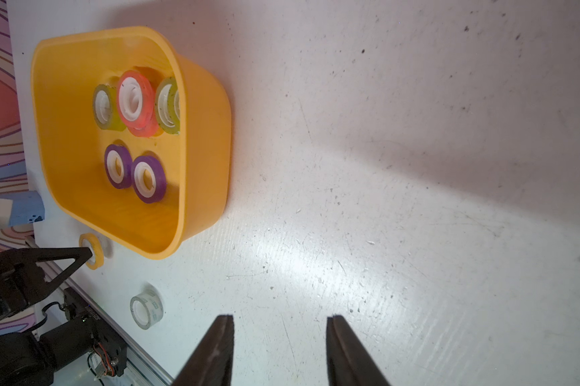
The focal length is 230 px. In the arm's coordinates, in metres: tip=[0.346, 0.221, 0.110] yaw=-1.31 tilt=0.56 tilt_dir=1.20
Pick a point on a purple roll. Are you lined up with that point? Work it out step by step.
Purple roll: pixel (146, 164)
Going straight down, the gripper lands at: (342, 251)
Gap right in the picture ~ -0.230 m
Gap up in the picture ~ 0.065 m
Picture right, in the arm's axes = (cos(yaw), sin(yaw)) = (cos(-1.31), sin(-1.31)) = (0.258, -0.966)
Picture up, in the arm's axes = (-sin(yaw), cos(yaw)) = (0.966, 0.258)
Move = gap right * picture right + gap up * picture up = -0.230 * (0.258, -0.966) + 0.065 * (0.966, 0.258) = (0.003, 0.239) m
New position = tip + move = (0.346, 0.221) + (0.003, 0.239) = (0.349, 0.460) m
Distance to move = sqrt(0.003**2 + 0.239**2) = 0.239 m
Lined up (within 0.02 m)? 0.239 >= 0.02, so no
